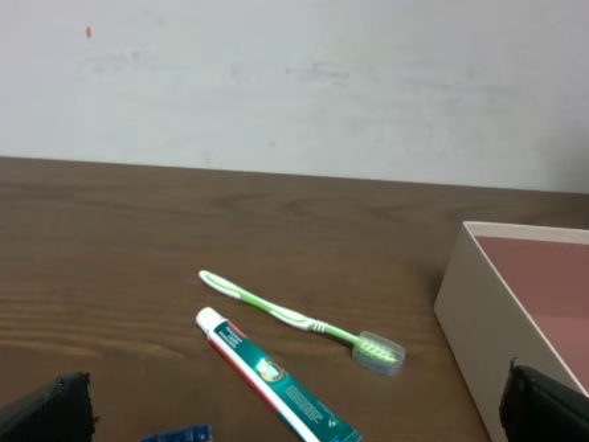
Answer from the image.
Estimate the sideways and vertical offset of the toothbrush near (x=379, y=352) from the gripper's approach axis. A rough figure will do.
right by 68 millimetres / down by 143 millimetres
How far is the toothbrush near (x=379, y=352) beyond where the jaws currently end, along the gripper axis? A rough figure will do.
177 millimetres
